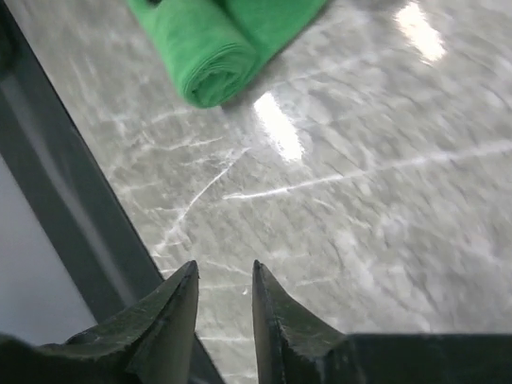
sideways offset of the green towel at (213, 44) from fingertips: 1 centimeter to the left
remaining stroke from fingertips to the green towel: 16 centimeters
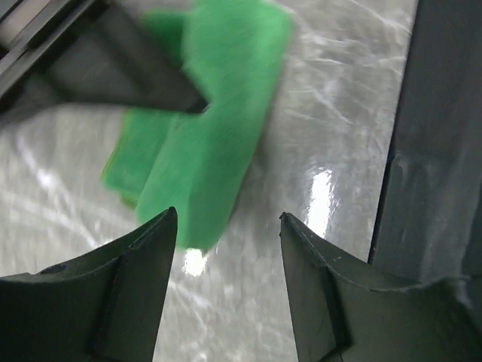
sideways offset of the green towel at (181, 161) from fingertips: 3 centimeters to the left
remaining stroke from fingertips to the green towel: 4 centimeters
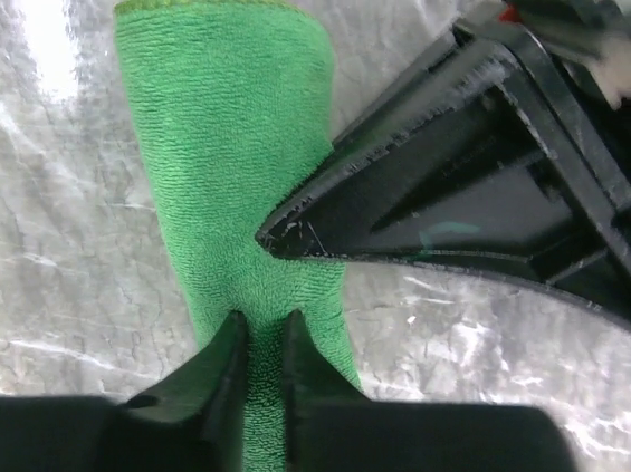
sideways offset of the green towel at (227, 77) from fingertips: 1 centimeter to the left
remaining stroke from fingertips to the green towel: 4 centimeters
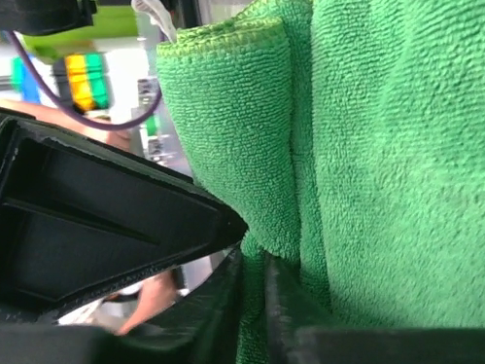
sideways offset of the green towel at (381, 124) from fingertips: 3 centimeters to the right
